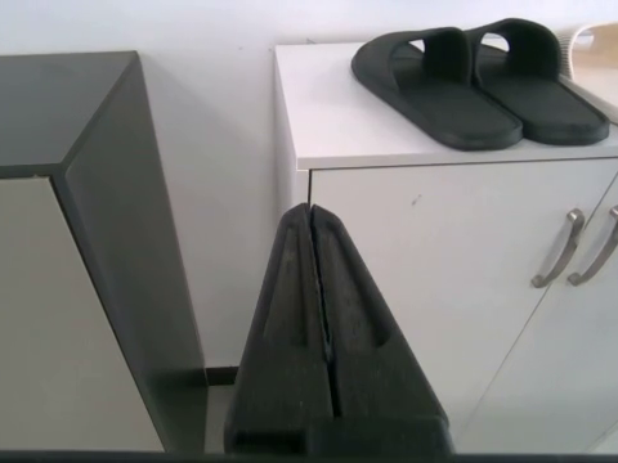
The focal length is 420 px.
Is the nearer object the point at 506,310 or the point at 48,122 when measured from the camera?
the point at 48,122

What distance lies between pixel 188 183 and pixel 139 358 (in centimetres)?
30.6

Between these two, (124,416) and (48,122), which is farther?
(124,416)

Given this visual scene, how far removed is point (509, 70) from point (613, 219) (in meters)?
0.19

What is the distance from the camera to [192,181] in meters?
0.70

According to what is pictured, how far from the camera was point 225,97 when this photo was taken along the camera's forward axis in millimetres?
622

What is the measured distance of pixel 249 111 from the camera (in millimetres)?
640

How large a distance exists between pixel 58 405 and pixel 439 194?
55.5cm

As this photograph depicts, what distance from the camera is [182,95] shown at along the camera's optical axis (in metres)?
0.61

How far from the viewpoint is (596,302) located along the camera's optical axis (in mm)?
549

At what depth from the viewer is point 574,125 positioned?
390 millimetres

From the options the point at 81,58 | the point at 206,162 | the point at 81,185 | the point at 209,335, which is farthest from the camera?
the point at 209,335

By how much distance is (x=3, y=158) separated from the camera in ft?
1.10

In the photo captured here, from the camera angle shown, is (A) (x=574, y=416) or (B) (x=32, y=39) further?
(A) (x=574, y=416)

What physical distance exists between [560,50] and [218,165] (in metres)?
0.48

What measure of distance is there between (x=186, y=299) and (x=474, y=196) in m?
0.61

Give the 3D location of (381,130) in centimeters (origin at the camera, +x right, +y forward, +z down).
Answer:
(6.6, 40.0, -9.4)

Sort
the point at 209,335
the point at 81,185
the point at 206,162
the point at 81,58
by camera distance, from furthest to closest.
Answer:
the point at 209,335 → the point at 206,162 → the point at 81,58 → the point at 81,185

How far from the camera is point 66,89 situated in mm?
439

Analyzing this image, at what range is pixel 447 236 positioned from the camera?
1.461 feet

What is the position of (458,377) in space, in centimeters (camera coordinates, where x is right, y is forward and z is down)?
(21.3, 62.1, 21.0)

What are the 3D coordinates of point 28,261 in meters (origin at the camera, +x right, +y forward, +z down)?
(-0.268, 0.381, 0.029)

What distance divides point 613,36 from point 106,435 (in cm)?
83.4
